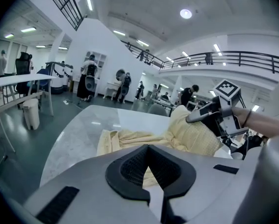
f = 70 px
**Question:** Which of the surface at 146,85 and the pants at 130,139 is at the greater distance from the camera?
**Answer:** surface at 146,85

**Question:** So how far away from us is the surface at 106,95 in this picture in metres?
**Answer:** 3.28

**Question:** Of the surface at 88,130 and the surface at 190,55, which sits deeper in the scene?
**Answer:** surface at 190,55

